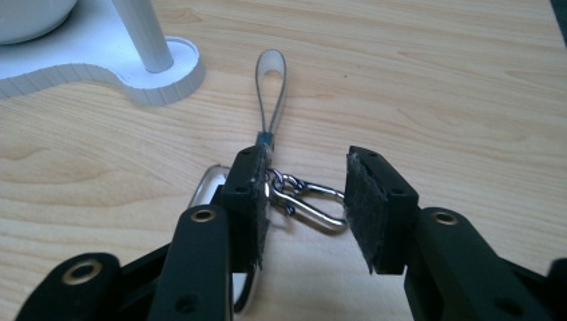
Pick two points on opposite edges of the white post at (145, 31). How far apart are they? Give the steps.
Real size ≈ 1.8 cm
Edge pixels: (132, 38), (159, 25)
Apparent size = √((159 - 132)² + (38 - 25)²) = 30 px
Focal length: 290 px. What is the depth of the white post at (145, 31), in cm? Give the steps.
Depth = focal length × real size / apparent size = 290 × 1.8 / 30 = 17.4 cm
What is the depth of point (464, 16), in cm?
25.2
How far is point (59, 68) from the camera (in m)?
0.209
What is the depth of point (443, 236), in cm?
6.3
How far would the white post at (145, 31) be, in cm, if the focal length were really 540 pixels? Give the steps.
Depth = focal length × real size / apparent size = 540 × 1.8 / 30 = 32.4 cm
